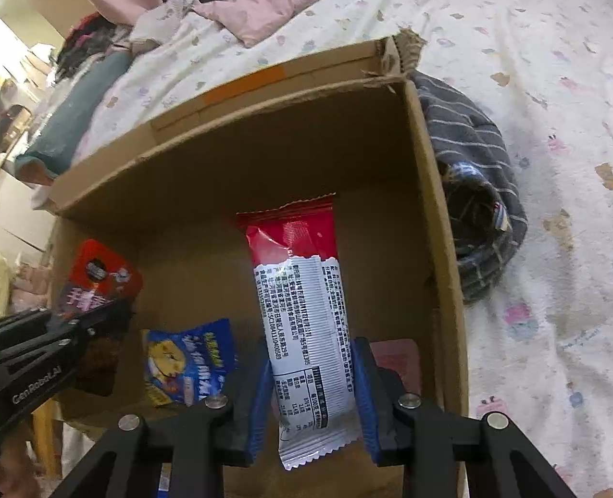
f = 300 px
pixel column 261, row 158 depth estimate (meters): 0.172
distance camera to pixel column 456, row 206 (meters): 0.195
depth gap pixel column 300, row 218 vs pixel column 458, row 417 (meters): 0.047
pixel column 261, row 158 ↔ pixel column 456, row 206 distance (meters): 0.140
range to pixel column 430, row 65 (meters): 0.285
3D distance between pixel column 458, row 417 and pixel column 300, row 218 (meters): 0.088
